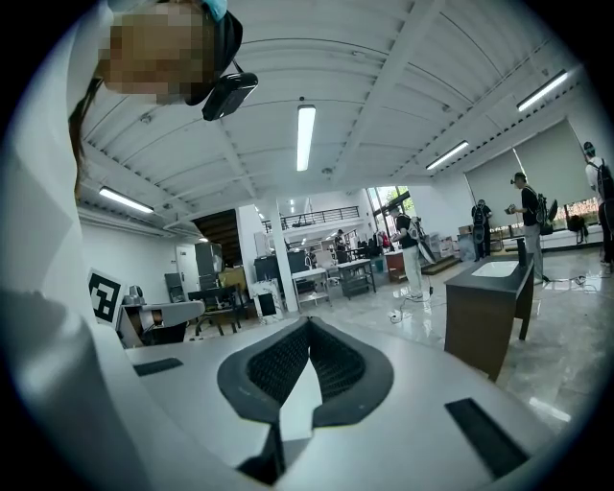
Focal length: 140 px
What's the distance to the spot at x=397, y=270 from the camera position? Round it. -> 134in
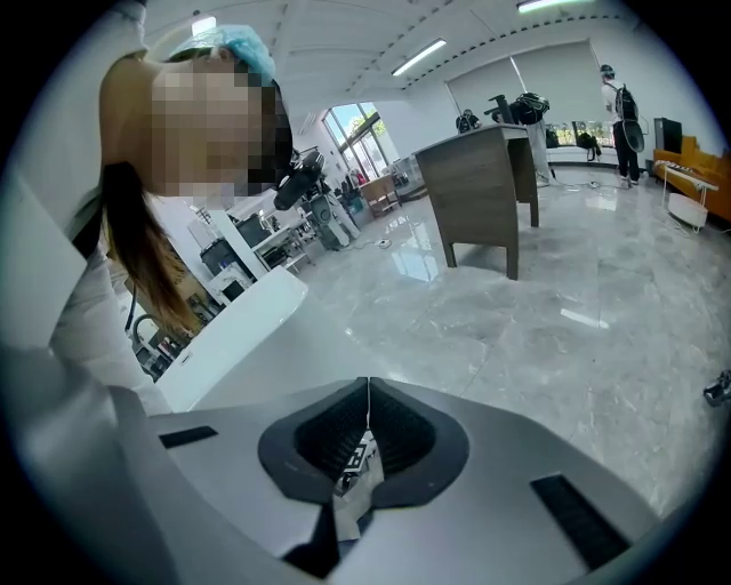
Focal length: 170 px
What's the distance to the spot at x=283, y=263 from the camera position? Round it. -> 117in
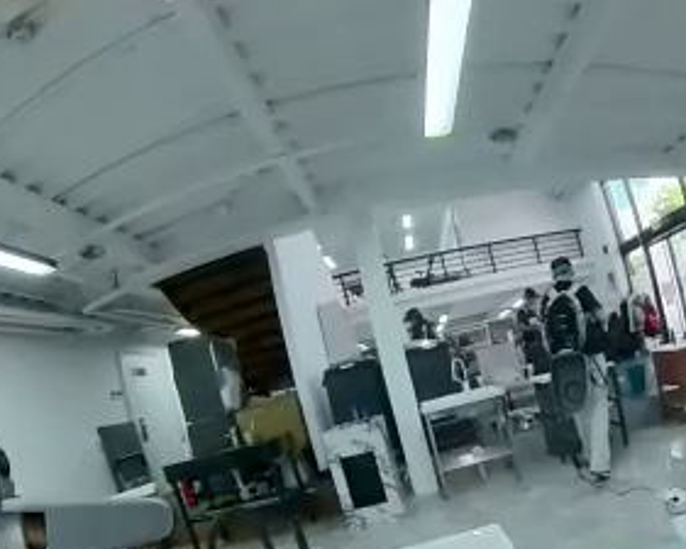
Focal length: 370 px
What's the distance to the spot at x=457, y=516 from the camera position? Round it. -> 83in
